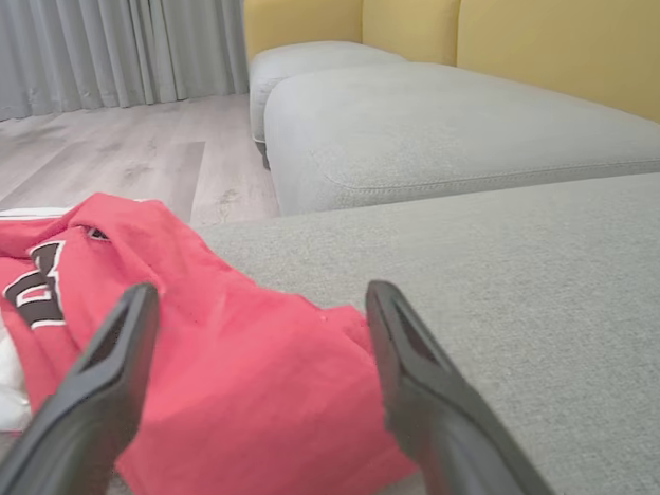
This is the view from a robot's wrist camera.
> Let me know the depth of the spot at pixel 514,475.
6.6 cm.
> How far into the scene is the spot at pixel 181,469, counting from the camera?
15.2 cm.
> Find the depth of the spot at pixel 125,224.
25.5 cm.
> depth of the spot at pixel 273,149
127.8 cm.
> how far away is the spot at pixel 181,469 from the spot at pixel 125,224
14.3 cm.
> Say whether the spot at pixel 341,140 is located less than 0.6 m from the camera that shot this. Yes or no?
No.
